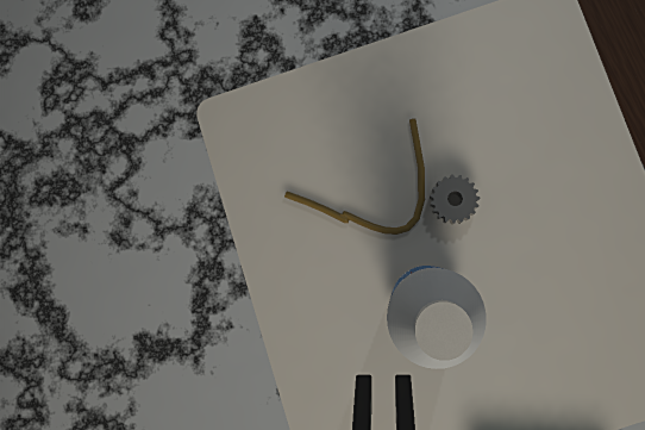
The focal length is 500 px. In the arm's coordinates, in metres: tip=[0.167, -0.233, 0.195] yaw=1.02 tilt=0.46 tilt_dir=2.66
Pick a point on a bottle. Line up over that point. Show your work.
Bottle: at (436, 318)
Spot straight below the gripper: (392, 325)
Gap right in the image ≈ 0.024 m
Gap up in the image ≈ 0.010 m
Image right, in the arm's axes = (cos(yaw), sin(yaw)) = (cos(1.02), sin(1.02)) = (0.523, 0.852)
Image up, in the arm's axes = (-sin(yaw), cos(yaw)) = (-0.852, 0.523)
Move = gap right · image right + gap up · image up = 0.024 · (0.523, 0.852) + 0.010 · (-0.852, 0.523) = (0.004, 0.026) m
Goal = tip + move = (0.167, -0.233) + (0.004, 0.026) = (0.171, -0.207) m
Distance to move = √(0.004² + 0.026²) = 0.026 m
Lined up before moving (within 0.02 m)? 0.026 ≥ 0.02, so no
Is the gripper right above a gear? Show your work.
Gear: at (459, 191)
Spot straight below the gripper: (392, 325)
Gap right in the image ≈ 0.058 m
Gap up in the image ≈ 0.100 m
Image right, in the arm's axes = (cos(yaw), sin(yaw)) = (cos(1.02), sin(1.02)) = (0.523, 0.852)
Image up, in the arm's axes = (-sin(yaw), cos(yaw)) = (-0.852, 0.523)
Move = gap right · image right + gap up · image up = 0.058 · (0.523, 0.852) + 0.100 · (-0.852, 0.523) = (-0.055, 0.102) m
Goal = tip + move = (0.167, -0.233) + (-0.055, 0.102) = (0.112, -0.131) m
Distance to move = √((-0.055)² + 0.102²) = 0.116 m
Lined up (within 0.02 m)? 0.116 ≥ 0.02, so no
